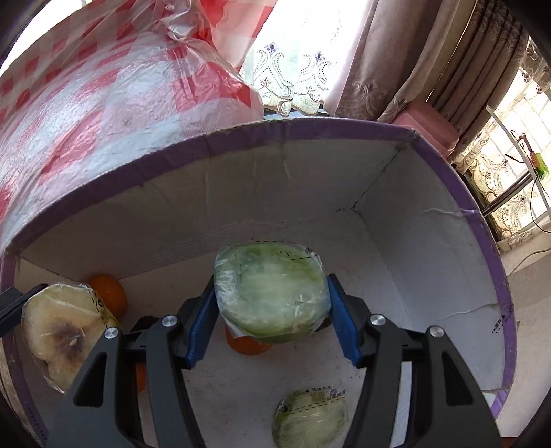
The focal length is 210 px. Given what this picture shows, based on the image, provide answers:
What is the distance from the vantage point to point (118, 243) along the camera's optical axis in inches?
4.51

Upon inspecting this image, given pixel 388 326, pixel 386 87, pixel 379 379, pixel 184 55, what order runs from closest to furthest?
pixel 379 379, pixel 388 326, pixel 184 55, pixel 386 87

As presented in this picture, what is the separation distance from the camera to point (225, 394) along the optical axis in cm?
13.0

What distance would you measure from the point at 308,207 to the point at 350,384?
16.8cm

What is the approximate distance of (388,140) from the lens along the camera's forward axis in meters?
0.124

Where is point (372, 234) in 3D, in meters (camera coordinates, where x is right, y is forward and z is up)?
(0.103, 0.206, -0.007)

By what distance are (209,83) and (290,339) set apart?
0.158 m

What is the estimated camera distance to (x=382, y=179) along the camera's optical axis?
169mm

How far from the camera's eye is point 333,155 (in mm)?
130

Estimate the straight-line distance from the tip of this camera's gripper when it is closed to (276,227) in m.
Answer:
0.074

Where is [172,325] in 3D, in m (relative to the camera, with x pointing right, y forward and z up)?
(-0.040, 0.071, -0.039)

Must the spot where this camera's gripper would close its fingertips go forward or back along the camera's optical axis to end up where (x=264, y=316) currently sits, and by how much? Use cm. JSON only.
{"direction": "back", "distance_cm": 3.9}

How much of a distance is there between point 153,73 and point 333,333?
277 millimetres

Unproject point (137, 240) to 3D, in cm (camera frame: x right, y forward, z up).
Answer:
(-9.3, 12.2, -0.9)

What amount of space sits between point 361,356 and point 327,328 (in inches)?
4.45

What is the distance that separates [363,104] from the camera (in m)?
0.768

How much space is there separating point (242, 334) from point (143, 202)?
0.085m

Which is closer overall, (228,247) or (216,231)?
(228,247)

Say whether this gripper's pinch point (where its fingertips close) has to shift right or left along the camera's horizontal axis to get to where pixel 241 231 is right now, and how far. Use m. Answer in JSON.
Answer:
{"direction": "left", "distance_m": 0.028}

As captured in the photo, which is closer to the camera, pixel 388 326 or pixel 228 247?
pixel 388 326

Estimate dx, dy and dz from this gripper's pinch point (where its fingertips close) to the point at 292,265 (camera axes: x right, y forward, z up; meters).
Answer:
(0.009, -0.017, 0.016)

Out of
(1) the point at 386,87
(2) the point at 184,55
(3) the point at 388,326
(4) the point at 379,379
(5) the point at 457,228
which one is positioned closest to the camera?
(4) the point at 379,379

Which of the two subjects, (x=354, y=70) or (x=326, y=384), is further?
(x=354, y=70)

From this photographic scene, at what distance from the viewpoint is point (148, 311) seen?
0.148m

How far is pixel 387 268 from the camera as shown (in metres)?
0.194

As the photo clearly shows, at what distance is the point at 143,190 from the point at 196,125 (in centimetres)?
4.3

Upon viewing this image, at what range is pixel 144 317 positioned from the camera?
0.141 metres
